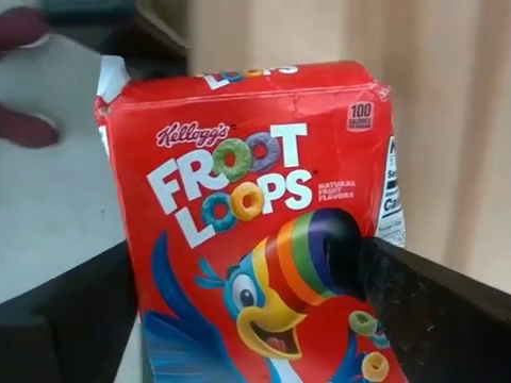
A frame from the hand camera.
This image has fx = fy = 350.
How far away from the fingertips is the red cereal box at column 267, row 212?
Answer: 25 millimetres
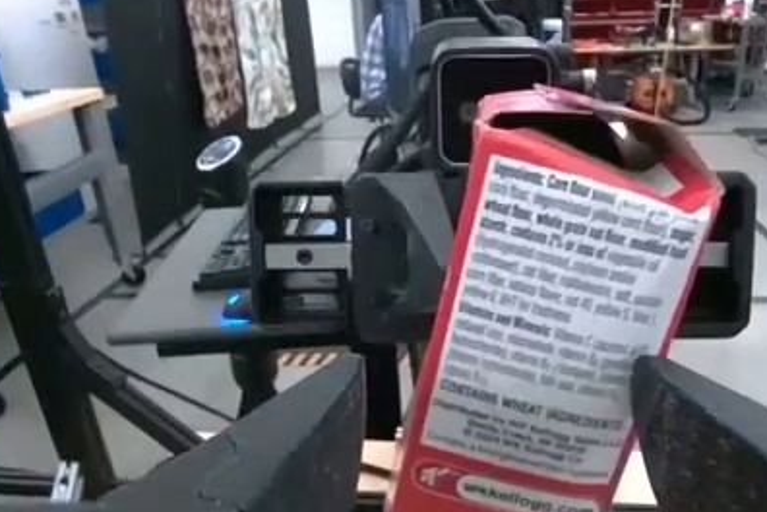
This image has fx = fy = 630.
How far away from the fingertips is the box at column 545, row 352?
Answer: 11 millimetres
